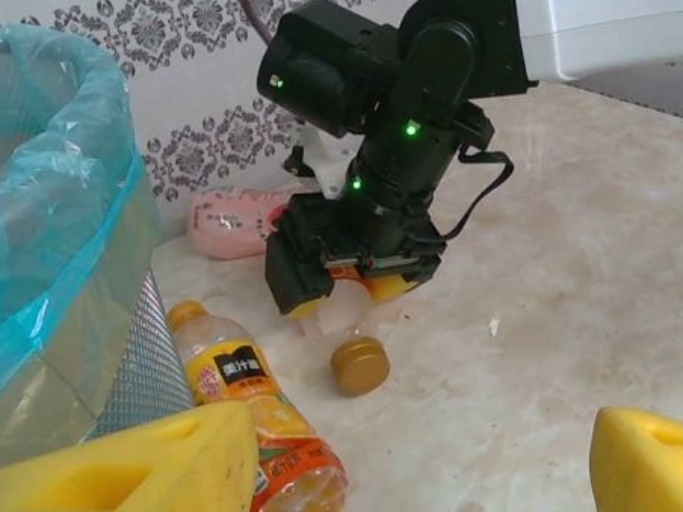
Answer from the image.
Q1. Which one is closer to the fingertips here, the orange juice bottle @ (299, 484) or the cap @ (360, 363)?
A1. orange juice bottle

